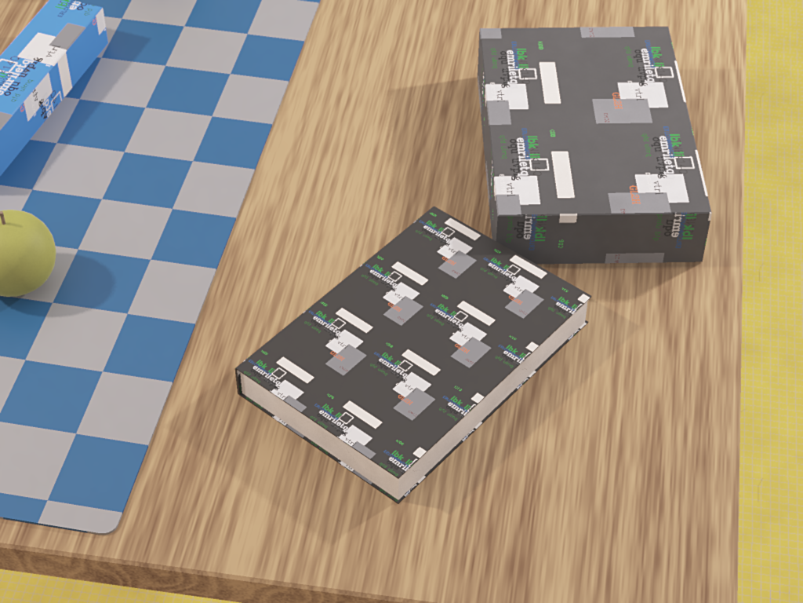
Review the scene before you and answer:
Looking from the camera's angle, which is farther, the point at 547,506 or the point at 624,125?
the point at 624,125

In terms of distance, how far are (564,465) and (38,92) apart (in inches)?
19.84

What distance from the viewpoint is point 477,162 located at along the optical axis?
1.211 m

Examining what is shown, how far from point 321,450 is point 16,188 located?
33.8 cm

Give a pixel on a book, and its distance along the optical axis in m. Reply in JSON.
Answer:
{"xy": [413, 351], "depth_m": 1.042}

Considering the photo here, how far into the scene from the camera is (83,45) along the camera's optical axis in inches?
49.88

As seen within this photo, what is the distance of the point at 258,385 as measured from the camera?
3.374ft

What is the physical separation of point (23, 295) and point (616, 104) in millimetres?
450

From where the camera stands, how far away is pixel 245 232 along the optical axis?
115.7cm

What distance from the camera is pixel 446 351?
1042 mm

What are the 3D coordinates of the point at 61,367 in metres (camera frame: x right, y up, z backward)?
(-0.226, -0.044, -1.063)

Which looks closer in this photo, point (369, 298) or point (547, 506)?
point (547, 506)

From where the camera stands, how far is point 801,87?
230.0cm

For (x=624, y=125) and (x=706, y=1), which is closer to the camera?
(x=624, y=125)

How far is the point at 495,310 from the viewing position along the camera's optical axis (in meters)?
1.068

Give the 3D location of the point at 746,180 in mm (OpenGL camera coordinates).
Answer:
(466, 162, -2160)

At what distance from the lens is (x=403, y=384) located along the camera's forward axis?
102.2 cm

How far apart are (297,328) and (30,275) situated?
18.7 cm
